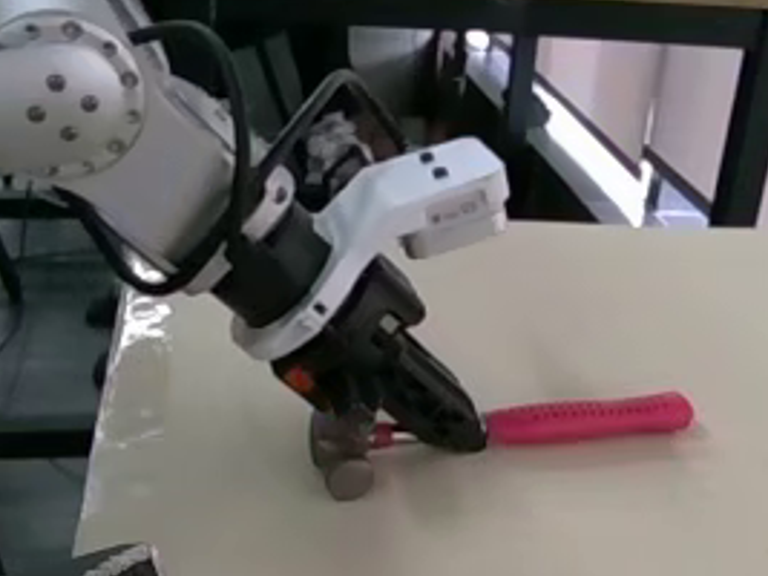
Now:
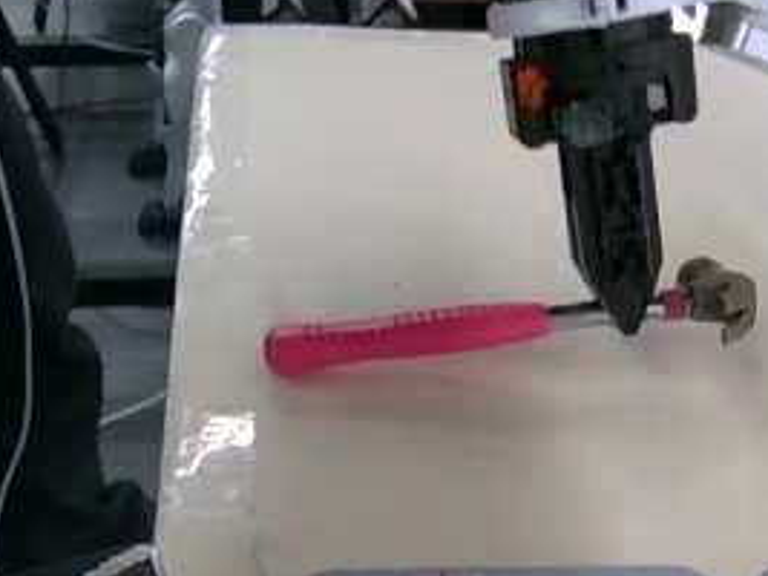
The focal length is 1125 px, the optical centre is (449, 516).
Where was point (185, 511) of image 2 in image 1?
out of view
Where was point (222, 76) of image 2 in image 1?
hidden
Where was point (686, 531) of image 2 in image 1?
out of view
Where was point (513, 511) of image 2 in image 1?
out of view
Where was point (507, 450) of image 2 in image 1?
out of view
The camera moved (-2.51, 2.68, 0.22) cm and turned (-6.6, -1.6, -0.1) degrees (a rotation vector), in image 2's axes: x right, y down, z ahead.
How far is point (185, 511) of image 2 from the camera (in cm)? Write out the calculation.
Same point in image 1: out of view, so can't triangulate
Estimated depth ≈ 34.9 cm
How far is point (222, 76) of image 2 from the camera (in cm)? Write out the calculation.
Same point in image 1: hidden, so can't triangulate
Estimated depth ≈ 63.0 cm
